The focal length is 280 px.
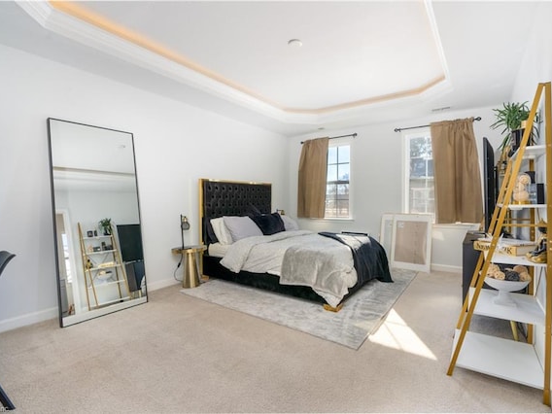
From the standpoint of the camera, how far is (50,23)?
2327 millimetres

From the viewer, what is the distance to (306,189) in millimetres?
5652

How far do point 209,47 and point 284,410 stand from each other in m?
3.10

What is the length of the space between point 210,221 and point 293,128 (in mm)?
2411

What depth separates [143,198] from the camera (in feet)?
11.7

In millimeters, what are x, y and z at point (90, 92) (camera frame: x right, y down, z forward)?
(-1996, -1235, 3120)

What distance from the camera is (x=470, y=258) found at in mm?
2526

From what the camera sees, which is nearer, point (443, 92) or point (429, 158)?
point (443, 92)

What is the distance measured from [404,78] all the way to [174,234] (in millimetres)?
3647

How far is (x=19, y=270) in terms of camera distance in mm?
2654

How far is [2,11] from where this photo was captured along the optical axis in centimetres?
213

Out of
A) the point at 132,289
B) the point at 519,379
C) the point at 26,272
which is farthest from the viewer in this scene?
the point at 132,289

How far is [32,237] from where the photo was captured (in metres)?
2.73

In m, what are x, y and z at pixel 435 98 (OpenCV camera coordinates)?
(2.14, -1.45, 3.67)

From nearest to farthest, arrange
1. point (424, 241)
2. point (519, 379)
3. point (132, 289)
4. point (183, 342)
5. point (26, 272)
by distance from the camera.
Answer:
point (519, 379) → point (183, 342) → point (26, 272) → point (132, 289) → point (424, 241)

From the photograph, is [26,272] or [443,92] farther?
[443,92]

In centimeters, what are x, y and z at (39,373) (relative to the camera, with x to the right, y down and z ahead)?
(-156, 110, 192)

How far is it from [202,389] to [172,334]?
826 millimetres

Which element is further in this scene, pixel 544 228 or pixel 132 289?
pixel 132 289

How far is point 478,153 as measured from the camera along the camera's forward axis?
404cm

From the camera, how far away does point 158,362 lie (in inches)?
79.6

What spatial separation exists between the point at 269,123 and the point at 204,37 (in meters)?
2.44

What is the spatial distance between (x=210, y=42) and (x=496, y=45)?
2.61 meters
